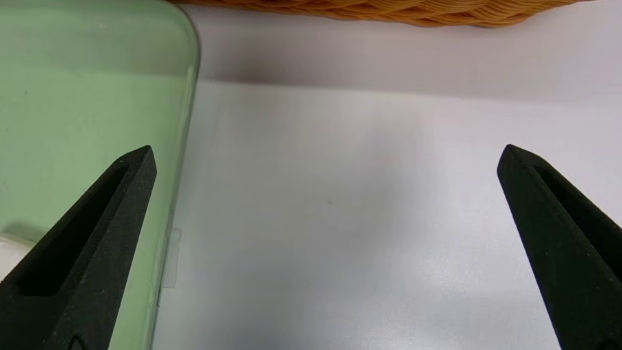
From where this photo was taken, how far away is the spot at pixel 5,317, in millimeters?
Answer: 63mm
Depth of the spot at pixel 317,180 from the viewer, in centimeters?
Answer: 23.7cm
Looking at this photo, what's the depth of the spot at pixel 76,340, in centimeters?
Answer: 7.0cm
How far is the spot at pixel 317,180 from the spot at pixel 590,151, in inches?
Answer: 5.4in
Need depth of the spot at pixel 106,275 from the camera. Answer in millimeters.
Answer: 84mm
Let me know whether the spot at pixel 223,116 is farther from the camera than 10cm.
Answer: yes
